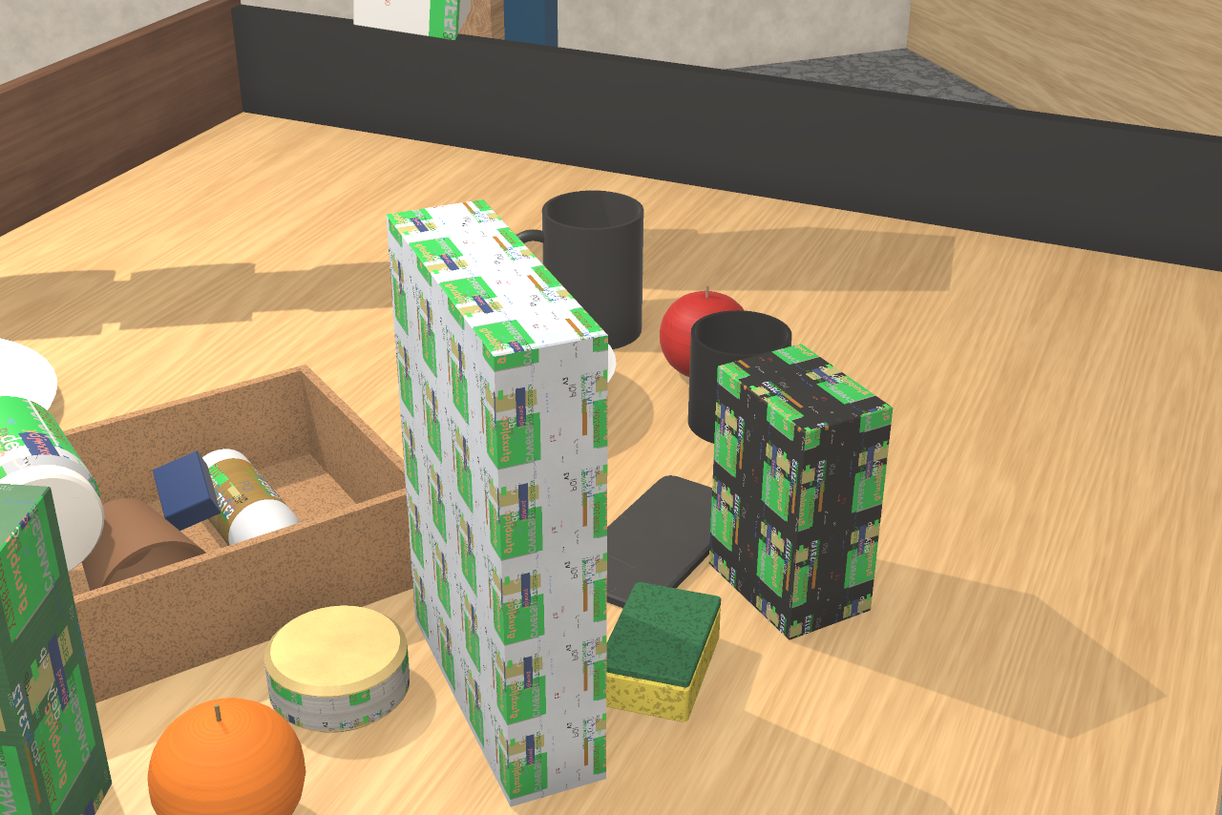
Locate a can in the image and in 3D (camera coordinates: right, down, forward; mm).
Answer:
(337, 668), at (-161, 153, 910)

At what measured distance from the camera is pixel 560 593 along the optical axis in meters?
0.802

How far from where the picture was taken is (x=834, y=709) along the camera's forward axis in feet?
3.063

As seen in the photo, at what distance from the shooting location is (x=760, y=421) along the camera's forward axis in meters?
0.956

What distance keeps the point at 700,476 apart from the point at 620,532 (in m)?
0.105

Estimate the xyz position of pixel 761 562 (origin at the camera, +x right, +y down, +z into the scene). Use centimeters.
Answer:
(9.7, 10.0, 99.7)

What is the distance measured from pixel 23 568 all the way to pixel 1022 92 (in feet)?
13.410

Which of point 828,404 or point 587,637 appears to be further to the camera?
point 828,404

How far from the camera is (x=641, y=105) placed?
1.650 meters

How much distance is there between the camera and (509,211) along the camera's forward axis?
1604 mm

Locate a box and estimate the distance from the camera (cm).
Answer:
[797,488], 93.6 cm

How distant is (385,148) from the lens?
5.782ft

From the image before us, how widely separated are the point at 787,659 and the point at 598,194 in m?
0.525

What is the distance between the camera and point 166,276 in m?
1.462

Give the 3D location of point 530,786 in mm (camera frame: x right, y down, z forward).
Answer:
(-45, 211, 859)

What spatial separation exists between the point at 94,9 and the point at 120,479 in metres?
3.291

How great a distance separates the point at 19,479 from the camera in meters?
0.918

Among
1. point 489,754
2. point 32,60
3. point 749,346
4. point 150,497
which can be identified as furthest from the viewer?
point 32,60

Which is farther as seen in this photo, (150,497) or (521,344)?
(150,497)
